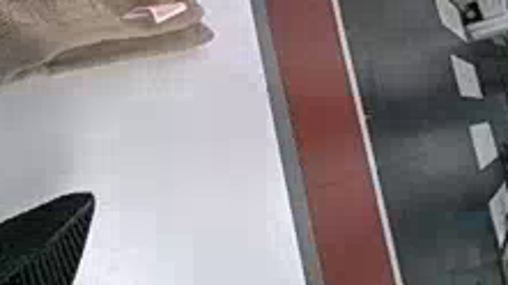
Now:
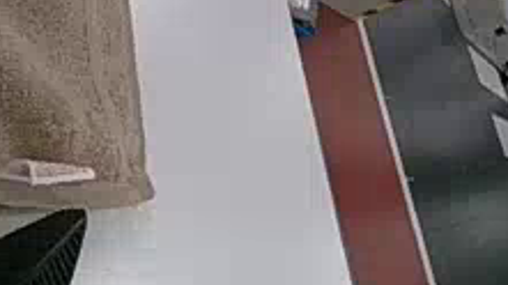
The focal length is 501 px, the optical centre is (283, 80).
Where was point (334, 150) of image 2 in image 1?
[294, 86]
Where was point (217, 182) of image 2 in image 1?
[143, 124]
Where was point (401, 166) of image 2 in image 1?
[359, 103]
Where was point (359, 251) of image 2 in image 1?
[315, 185]
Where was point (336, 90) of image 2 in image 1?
[298, 26]
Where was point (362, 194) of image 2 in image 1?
[320, 130]
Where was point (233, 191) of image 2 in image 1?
[163, 134]
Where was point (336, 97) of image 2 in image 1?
[298, 33]
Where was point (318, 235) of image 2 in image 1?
[261, 179]
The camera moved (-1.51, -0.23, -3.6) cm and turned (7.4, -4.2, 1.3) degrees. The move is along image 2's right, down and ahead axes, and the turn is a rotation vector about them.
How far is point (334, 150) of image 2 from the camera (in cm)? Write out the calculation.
Same point in image 1: (294, 86)
Lens distortion: small
With the camera's turn undone = (294, 86) rotated by (-7.4, 4.2, -1.3) degrees = (332, 151)
Shift in x = 332 − 334 = -2 px, too small to triangulate
Depth ≈ 235.0 cm
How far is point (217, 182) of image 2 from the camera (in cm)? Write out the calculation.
Same point in image 1: (143, 124)
Lens distortion: small
With the camera's turn undone = (143, 124) rotated by (-7.4, 4.2, -1.3) degrees = (181, 192)
Shift in x = 181 − 217 = -36 px
Pixels from centre = 181 − 283 = -102 px
Depth = (focal length × move right − pixels from centre × move ahead) / shift = (501 × (-1.51) − (-102) × (-3.6)) / (-36) = (-756.51 − 367.2) / (-36) = -1123.71 / (-36) = 31.2 cm
